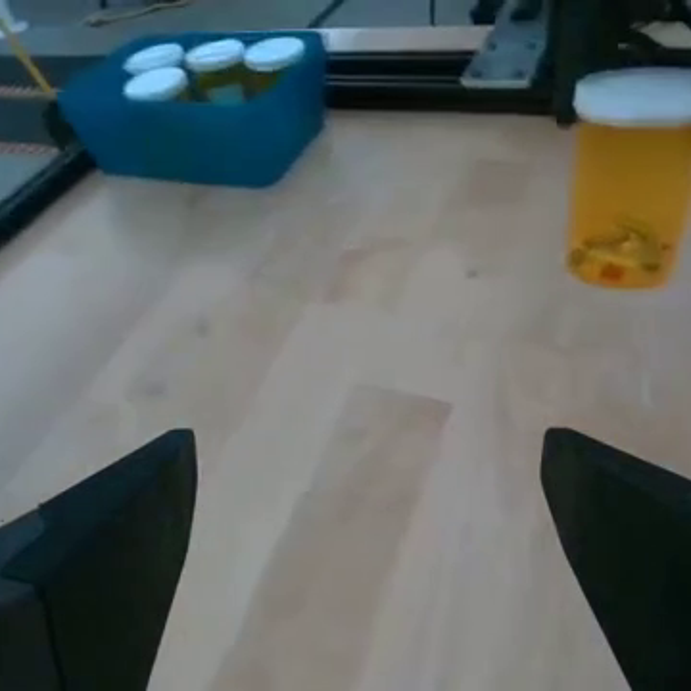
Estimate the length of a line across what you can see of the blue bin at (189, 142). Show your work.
Physical span ≈ 20.0 cm
Opposite edges: (60, 109), (323, 109)
Span in pixels = 323 − 60 = 263 px
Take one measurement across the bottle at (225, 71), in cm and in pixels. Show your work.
Physical span ≈ 3.9 cm
Opposite edges: (193, 76), (244, 69)
Span in pixels = √((244 − 193)² + (76 − 69)²) = 51 px
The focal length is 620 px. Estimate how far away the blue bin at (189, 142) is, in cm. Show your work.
Depth = focal length × physical span ÷ span in pixels = 620 × 20.0 ÷ 263 = 47.1 cm
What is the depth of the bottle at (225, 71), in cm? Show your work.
Depth = focal length × physical span ÷ span in pixels = 620 × 3.9 ÷ 51 = 47.4 cm
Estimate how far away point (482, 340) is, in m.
0.310
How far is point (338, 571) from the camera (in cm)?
23.8
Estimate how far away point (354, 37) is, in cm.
59.4
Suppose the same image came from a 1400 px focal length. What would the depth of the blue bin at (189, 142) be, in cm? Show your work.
Depth = focal length × physical span ÷ span in pixels = 1400 × 20.0 ÷ 263 = 106.5 cm
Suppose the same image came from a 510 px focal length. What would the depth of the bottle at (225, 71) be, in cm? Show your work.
Depth = focal length × physical span ÷ span in pixels = 510 × 3.9 ÷ 51 = 39.0 cm
